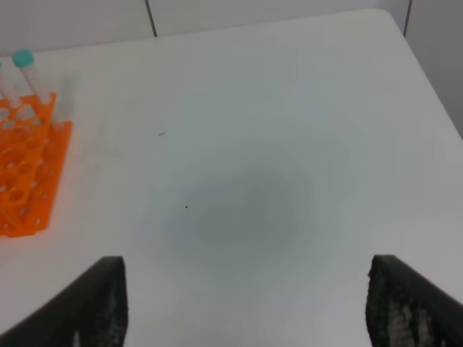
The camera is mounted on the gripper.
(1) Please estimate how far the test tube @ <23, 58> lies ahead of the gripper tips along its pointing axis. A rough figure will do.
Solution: About 38 centimetres.
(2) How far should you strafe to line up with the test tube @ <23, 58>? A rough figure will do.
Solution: Left: 22 centimetres.
